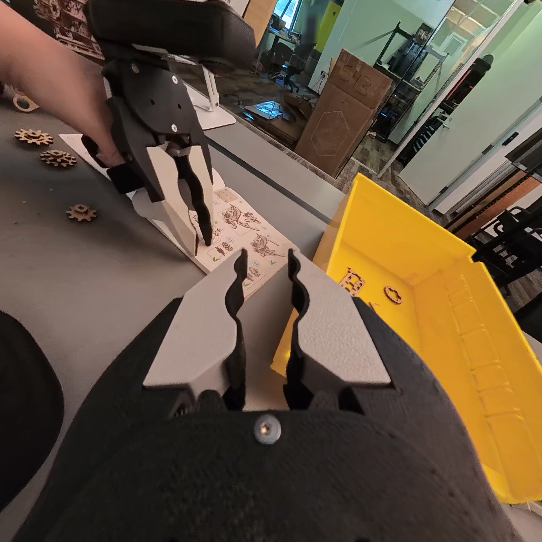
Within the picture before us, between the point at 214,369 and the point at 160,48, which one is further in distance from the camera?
the point at 160,48

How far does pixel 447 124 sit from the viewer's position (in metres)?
3.426

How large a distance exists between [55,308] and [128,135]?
0.453 ft

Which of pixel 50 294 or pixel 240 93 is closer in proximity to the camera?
pixel 50 294

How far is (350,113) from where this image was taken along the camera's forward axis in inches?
87.65

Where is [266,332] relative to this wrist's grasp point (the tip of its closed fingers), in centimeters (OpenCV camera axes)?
(-0.3, 7.5, 7.5)

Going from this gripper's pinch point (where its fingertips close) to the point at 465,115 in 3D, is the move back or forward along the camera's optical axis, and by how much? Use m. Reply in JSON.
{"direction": "forward", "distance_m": 3.051}

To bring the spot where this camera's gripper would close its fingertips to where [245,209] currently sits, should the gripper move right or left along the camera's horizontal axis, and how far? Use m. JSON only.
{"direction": "left", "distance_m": 0.036}

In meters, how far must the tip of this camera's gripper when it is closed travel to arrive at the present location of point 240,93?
4.079

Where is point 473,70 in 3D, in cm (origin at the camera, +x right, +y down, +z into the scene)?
(286.3, -283.9, 321.9)

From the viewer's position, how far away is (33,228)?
0.644ft

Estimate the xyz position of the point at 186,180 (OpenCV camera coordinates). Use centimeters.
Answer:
(-8.7, -9.2, 23.3)

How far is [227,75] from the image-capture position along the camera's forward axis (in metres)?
3.598

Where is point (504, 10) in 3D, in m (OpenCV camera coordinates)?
(2.834, -3.163, 2.762)

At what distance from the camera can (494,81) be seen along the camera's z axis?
2927mm

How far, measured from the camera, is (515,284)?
2.961m

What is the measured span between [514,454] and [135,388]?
0.280m

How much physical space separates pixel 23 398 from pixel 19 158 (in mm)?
248

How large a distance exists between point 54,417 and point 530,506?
43.2 centimetres

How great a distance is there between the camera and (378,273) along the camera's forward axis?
0.383 meters

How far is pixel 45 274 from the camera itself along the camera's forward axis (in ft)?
0.587

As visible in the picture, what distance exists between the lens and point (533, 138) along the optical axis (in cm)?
155.8

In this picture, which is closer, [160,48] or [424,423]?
[424,423]

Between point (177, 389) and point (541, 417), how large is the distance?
27.8 cm

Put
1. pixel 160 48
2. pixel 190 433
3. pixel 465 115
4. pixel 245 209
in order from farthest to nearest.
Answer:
pixel 465 115
pixel 245 209
pixel 160 48
pixel 190 433

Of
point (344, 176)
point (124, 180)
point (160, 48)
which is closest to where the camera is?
point (160, 48)

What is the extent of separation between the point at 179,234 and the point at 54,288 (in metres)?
0.102
